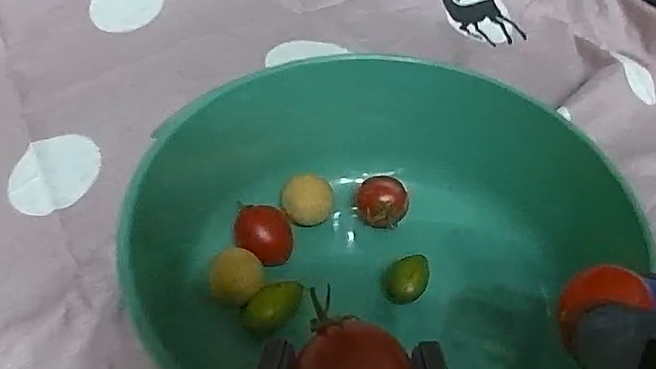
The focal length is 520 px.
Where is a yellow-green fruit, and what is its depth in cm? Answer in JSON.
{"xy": [237, 274], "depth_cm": 22.9}
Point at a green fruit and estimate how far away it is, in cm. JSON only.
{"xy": [274, 301], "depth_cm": 22.5}
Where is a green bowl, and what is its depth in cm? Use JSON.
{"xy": [515, 202], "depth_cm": 26.8}
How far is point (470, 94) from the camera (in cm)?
25.5
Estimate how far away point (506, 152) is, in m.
0.261
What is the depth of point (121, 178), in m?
0.289
